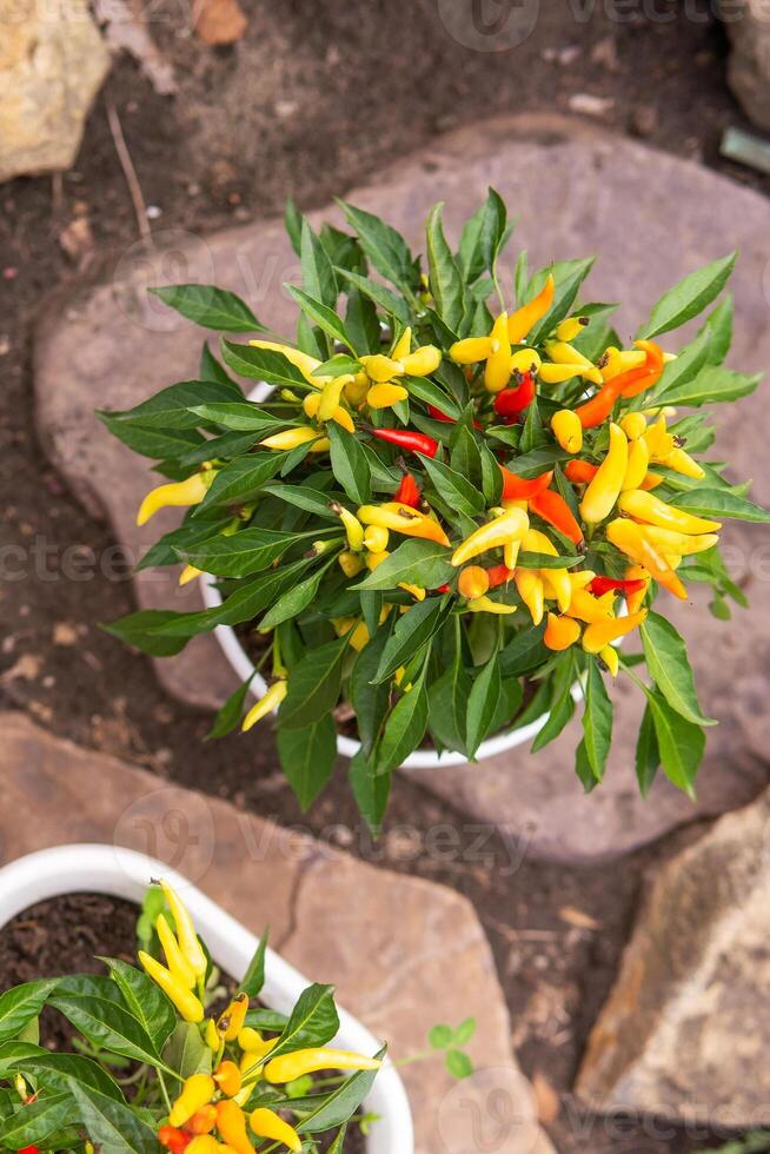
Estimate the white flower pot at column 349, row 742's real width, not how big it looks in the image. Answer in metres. 0.181 m
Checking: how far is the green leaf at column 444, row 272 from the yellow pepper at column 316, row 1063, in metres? 0.314 m
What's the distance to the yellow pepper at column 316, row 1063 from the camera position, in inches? 25.0 in
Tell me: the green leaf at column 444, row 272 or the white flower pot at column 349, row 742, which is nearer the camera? the green leaf
